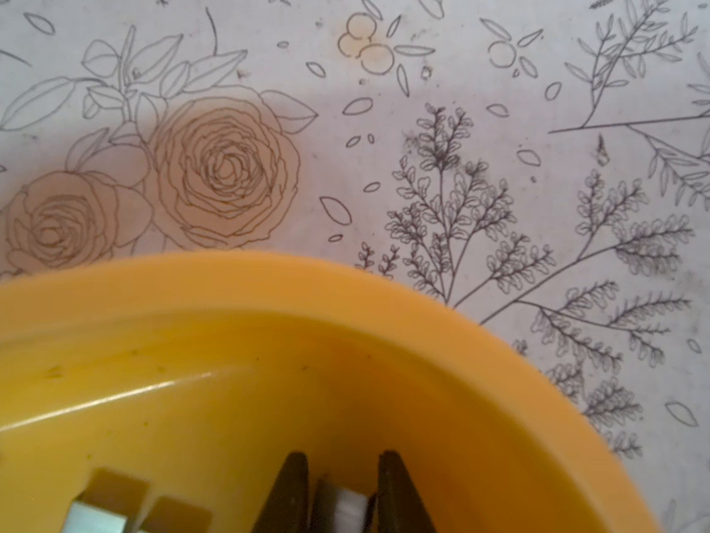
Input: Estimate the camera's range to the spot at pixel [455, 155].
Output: About 0.115 meters
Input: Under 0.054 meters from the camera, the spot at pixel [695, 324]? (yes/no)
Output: No
